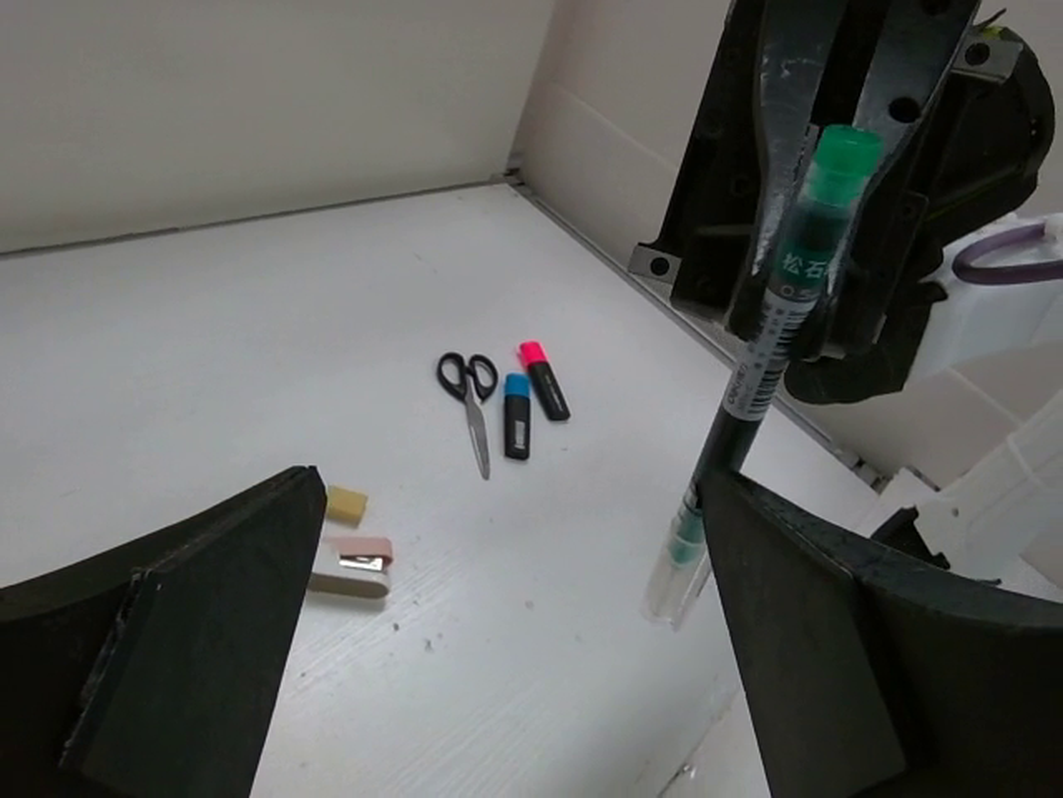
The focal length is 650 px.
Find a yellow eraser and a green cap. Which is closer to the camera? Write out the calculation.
Yellow eraser: at (344, 507), depth ~ 51.0 cm
Green cap: at (847, 157), depth ~ 10.1 cm
Comparison: 10.1 < 51.0
Answer: green cap
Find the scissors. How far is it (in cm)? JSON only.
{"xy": [477, 373], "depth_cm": 68.1}
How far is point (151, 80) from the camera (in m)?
0.59
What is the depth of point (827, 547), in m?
0.09
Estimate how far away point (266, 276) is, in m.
0.68
